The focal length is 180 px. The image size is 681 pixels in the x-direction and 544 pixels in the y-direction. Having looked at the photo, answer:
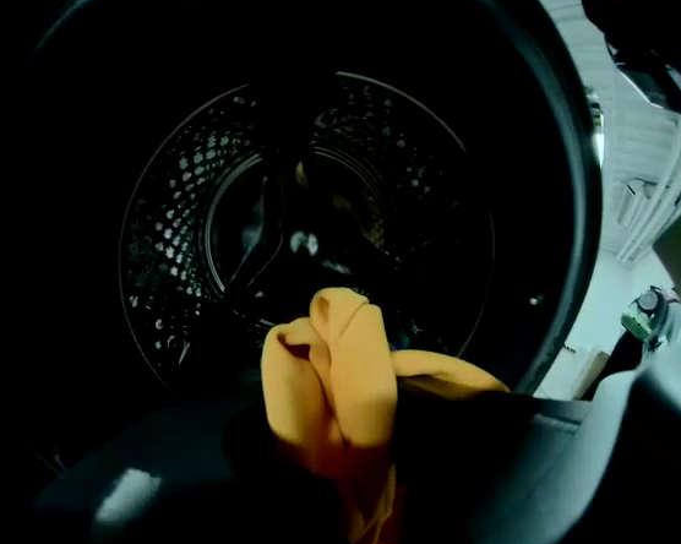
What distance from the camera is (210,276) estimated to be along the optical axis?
0.41m

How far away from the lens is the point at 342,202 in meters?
0.47

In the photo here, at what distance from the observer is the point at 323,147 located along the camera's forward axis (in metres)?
0.40

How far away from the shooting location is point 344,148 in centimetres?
39.6

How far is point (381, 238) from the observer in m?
0.51

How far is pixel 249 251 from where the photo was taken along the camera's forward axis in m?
0.42

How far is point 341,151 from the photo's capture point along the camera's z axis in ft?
1.33

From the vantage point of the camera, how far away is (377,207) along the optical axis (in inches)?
18.86
